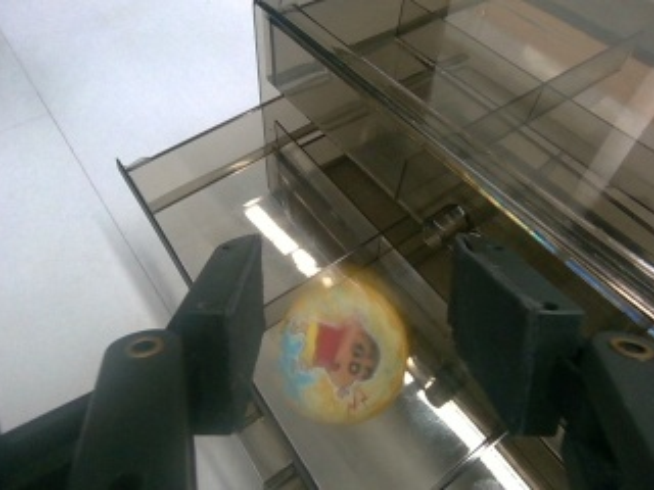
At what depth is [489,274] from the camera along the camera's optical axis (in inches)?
3.15

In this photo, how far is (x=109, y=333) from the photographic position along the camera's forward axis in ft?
0.620

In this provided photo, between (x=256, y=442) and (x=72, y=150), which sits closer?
(x=256, y=442)

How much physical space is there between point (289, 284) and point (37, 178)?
0.154m

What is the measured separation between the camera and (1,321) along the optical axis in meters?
0.191

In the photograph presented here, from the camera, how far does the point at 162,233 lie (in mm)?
147

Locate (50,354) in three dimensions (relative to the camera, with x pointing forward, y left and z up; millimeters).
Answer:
(183, 116, -46)

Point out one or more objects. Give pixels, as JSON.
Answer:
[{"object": "smoky clear drawer box", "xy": [518, 113]}, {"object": "small yellow ball", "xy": [344, 348]}]

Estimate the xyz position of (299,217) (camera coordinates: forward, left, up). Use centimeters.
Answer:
(21.8, 1.4, 1.4)

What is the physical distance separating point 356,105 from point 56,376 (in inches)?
6.29

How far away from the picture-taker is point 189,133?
0.857 feet

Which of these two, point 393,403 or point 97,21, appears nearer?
point 393,403

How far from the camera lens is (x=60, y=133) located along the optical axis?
25.7cm

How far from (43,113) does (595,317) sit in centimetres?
30.4

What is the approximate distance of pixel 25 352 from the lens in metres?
0.184

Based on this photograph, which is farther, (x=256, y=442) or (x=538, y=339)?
(x=256, y=442)

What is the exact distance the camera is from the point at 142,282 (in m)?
0.204

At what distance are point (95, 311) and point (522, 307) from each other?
18.4 cm
